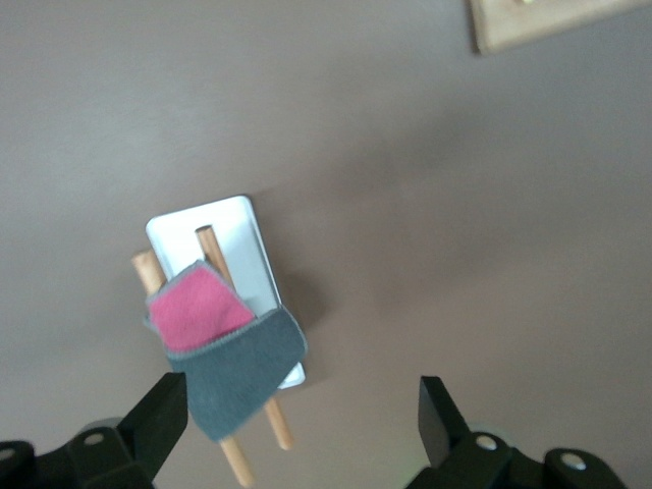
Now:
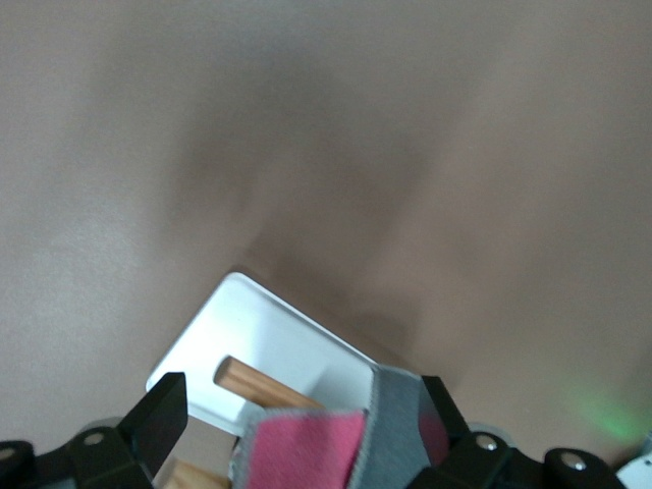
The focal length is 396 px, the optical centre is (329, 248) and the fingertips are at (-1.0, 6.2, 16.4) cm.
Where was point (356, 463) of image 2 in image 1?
[230, 333]
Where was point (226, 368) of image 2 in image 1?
[205, 228]
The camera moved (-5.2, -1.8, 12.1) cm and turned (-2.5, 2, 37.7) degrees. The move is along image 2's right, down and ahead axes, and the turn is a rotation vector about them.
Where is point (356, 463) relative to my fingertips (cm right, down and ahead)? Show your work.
In image 1: (230, 333)
Lens distortion: small
Without the rotation = (230, 333) rotated by (2.5, -2, -37.7) degrees = (285, 364)
Disparity in y = 364 - 463 = -99 px
Pixels from centre = 364 - 248 = 116 px
Depth = (focal length * move down - pixels from centre * move ahead) / disparity = (396 * (-1.8) - 116 * 12.1) / (-99) = (-712.8 - 1403.6) / (-99) = -2116.4 / (-99) = 21.4 cm
Right of the camera = (x - centre x) * depth / focal length = (356 - 329) * 21.4 / 396 = 1.5 cm
Down from the camera = (y - centre y) * depth / focal length = (463 - 248) * 21.4 / 396 = 11.6 cm
Offset = (right, down, depth) - fingertips = (1.5, 11.6, 21.4) - (-1.0, 6.2, 16.4) = (2.5, 5.4, 5.0) cm
Is that point where the fingertips would close? no
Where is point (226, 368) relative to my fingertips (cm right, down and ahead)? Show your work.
In image 1: (205, 228)
Lens distortion: small
Without the rotation = (205, 228) rotated by (2.5, -2, -37.7) degrees = (199, 297)
Disparity in y = 297 - 368 = -71 px
Pixels from centre = 297 - 248 = 49 px
Depth = (focal length * move down - pixels from centre * move ahead) / disparity = (396 * (-1.8) - 49 * 12.1) / (-71) = (-712.8 - 592.9) / (-71) = -1305.7 / (-71) = 18.4 cm
Right of the camera = (x - centre x) * depth / focal length = (226 - 329) * 18.4 / 396 = -4.8 cm
Down from the camera = (y - centre y) * depth / focal length = (368 - 248) * 18.4 / 396 = 5.6 cm
Offset = (right, down, depth) - fingertips = (-4.8, 5.6, 18.4) - (-1.0, 6.2, 16.4) = (-3.8, -0.6, 2.0) cm
Is that point where the fingertips would close? no
